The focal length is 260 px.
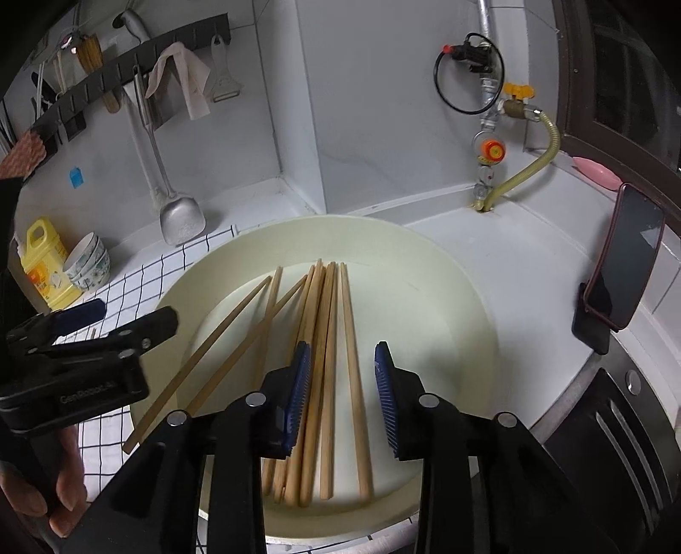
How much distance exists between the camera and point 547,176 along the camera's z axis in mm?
278

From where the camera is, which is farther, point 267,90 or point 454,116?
point 267,90

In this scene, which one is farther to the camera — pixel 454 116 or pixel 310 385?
pixel 454 116

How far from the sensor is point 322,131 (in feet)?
0.877

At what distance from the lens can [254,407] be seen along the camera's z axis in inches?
2.90

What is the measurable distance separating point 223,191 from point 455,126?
46.8 cm

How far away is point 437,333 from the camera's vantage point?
21.9 centimetres

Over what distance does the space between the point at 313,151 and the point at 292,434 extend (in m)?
0.315

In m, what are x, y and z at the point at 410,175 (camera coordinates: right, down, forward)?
(0.102, -0.171, 0.353)

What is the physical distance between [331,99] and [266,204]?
12.04 inches

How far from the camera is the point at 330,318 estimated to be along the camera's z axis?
0.241 meters

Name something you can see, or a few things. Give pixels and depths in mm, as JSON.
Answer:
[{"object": "cream basin", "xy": [451, 307], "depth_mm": 213}]

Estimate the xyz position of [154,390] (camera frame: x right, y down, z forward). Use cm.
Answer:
(-15.9, 8.4, 16.8)

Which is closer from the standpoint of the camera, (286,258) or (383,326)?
(383,326)

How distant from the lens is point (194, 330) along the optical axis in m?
0.247

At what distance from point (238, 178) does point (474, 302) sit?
51.4 cm

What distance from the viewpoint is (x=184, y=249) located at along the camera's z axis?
0.385m

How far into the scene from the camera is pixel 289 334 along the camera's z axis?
0.785 feet
